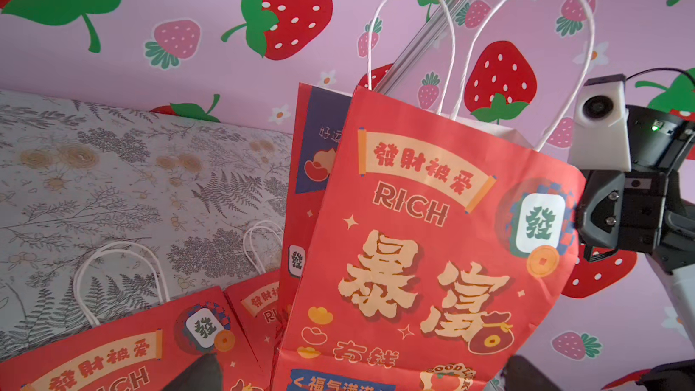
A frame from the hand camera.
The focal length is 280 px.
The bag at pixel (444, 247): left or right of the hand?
right
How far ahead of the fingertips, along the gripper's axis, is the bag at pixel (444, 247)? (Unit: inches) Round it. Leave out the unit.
4
